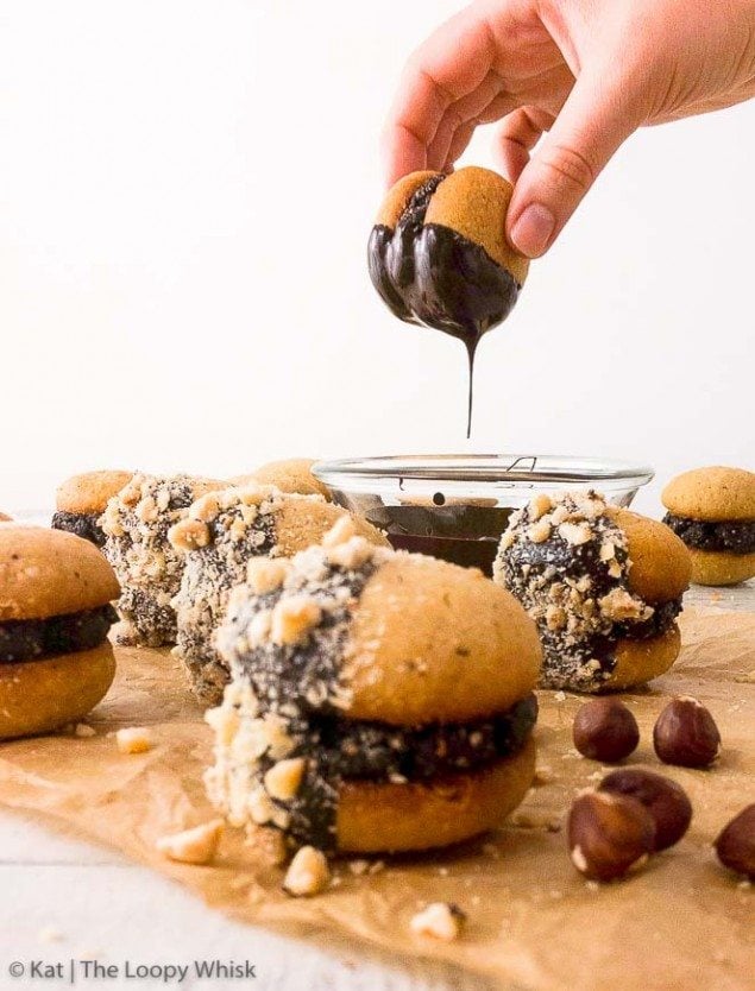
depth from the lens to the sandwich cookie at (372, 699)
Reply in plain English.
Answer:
The depth is 222 millimetres.
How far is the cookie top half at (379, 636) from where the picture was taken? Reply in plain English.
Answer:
Maybe 226 millimetres.
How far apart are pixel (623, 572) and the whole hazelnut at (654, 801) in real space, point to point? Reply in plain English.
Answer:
roughly 90 millimetres
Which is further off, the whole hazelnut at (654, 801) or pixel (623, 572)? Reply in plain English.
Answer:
Pixel (623, 572).
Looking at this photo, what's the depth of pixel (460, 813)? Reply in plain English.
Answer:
Close to 226 millimetres.
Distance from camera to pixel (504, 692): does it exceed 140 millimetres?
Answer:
yes
